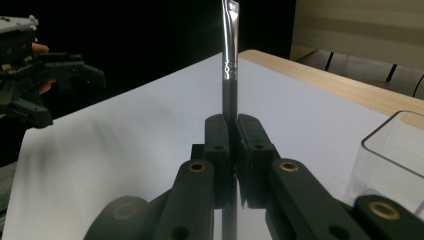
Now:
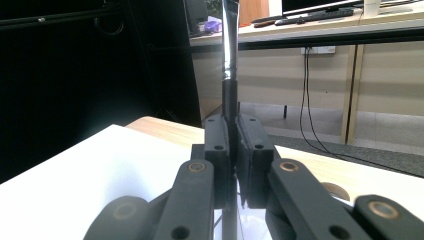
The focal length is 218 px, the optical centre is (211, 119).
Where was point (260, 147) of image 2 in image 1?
on the gripper
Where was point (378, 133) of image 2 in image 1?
out of view
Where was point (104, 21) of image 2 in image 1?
out of view
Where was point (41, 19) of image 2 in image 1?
out of view
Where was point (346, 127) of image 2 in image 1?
out of view
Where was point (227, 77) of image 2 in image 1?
moved
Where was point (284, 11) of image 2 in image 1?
out of view
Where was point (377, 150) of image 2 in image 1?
out of view
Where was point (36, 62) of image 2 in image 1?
out of view
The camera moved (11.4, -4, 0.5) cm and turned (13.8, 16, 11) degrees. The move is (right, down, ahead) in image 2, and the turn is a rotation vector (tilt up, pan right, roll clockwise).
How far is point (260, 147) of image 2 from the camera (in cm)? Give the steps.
Match in image 1: it moves with the camera, so can't triangulate
Depth by eye ≈ 7.8 cm
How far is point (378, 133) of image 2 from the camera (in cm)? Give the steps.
Match in image 1: out of view, so can't triangulate
Depth by eye ≈ 138.8 cm
